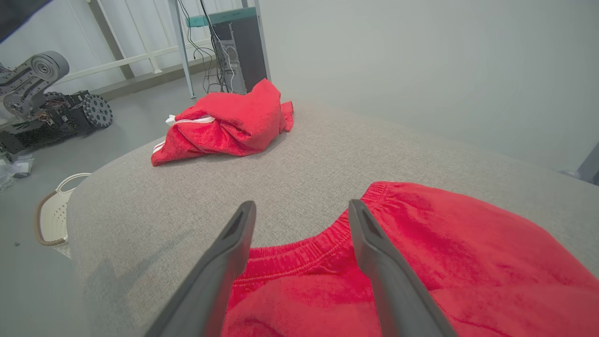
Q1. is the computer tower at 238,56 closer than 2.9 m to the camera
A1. Yes.

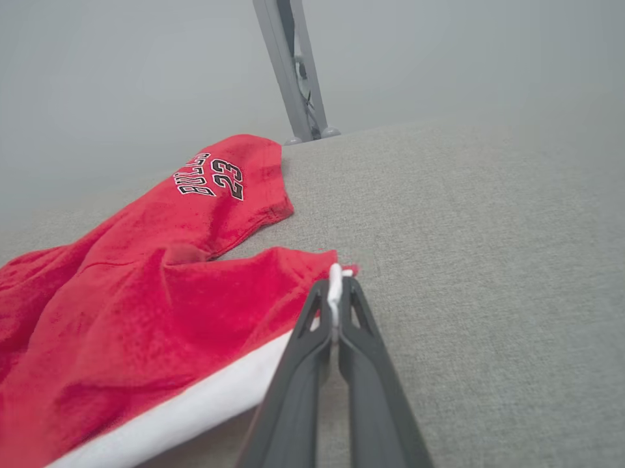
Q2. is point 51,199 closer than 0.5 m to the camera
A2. No.

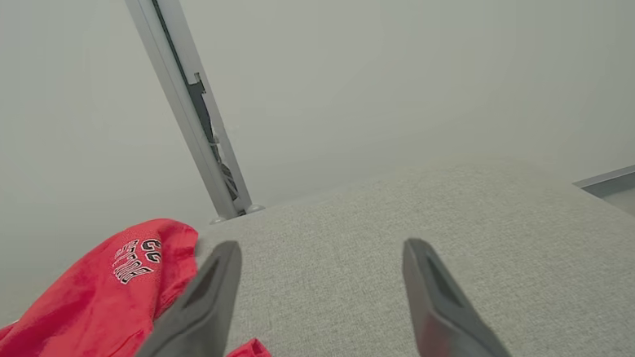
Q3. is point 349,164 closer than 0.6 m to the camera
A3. No.

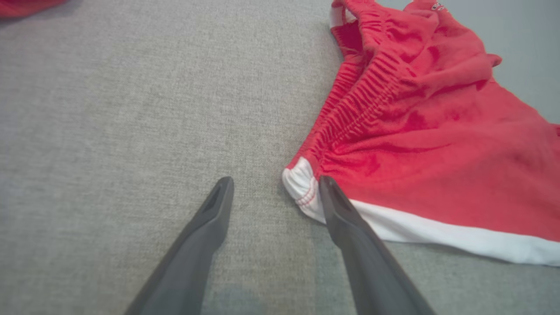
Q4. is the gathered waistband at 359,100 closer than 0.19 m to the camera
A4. Yes.

